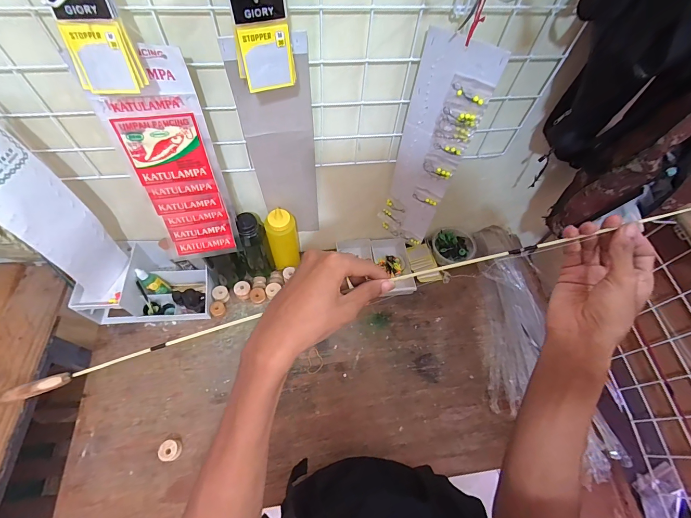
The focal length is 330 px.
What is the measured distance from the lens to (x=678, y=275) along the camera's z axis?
0.572 m

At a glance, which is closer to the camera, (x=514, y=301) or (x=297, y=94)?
(x=297, y=94)

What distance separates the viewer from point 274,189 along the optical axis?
1.979 feet

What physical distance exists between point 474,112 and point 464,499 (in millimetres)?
594

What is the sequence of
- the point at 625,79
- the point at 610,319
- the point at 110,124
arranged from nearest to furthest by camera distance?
the point at 610,319 → the point at 625,79 → the point at 110,124

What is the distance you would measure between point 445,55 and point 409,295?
1.602ft

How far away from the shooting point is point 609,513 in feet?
2.345

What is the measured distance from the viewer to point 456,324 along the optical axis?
736 mm

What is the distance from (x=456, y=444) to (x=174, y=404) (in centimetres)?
53.7

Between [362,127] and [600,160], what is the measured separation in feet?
1.212

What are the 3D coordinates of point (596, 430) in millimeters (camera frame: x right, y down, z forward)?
(447, 307, 596)

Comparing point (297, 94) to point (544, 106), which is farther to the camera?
point (544, 106)

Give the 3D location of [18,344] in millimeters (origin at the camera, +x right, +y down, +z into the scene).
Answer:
(-578, 151, 591)

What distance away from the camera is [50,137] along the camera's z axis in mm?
475

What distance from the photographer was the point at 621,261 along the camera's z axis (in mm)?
311

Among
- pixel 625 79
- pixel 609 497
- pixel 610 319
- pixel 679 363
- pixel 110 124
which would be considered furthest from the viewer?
pixel 609 497

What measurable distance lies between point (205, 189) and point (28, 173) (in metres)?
0.213

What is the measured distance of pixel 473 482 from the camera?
0.768m

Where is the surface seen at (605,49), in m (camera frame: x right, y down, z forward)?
(0.290, -0.233, 0.372)

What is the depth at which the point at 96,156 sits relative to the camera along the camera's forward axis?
1.688 feet

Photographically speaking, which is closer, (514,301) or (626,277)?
(626,277)

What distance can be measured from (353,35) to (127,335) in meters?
0.698

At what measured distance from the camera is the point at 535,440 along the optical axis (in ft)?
1.136
